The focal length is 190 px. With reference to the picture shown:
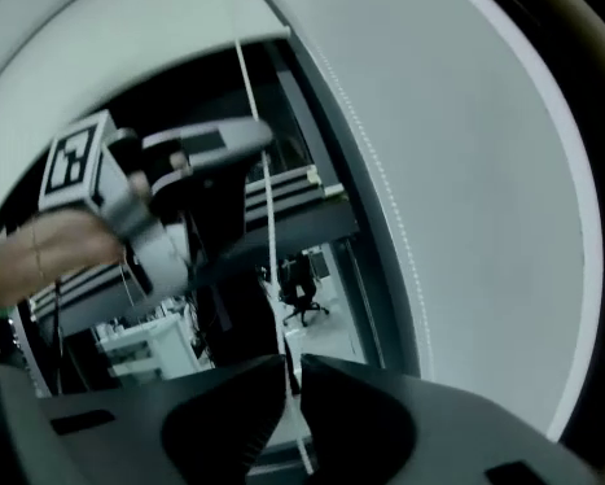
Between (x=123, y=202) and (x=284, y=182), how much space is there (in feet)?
0.859

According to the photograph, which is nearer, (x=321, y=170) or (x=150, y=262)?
(x=150, y=262)

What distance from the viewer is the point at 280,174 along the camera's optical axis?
1.100 ft

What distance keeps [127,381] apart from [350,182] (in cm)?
252.5

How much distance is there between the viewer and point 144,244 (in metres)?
0.108

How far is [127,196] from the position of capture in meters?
0.098

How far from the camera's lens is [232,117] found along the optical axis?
349mm

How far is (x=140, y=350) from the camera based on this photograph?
1277mm

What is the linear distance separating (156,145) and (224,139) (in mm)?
54

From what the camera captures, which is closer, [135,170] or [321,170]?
[135,170]

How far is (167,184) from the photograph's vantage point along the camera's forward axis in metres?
0.114

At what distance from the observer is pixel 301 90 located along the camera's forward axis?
33.8 centimetres

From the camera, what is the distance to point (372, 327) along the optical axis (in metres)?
0.443

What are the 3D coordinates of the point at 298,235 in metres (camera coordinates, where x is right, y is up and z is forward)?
(-0.007, 0.013, 0.341)

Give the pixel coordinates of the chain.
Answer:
(271, 226)

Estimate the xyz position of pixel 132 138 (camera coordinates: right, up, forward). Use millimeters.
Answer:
(-123, 81, 107)

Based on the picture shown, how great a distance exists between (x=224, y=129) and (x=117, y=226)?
10.6 centimetres

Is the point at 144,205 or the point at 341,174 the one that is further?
the point at 341,174
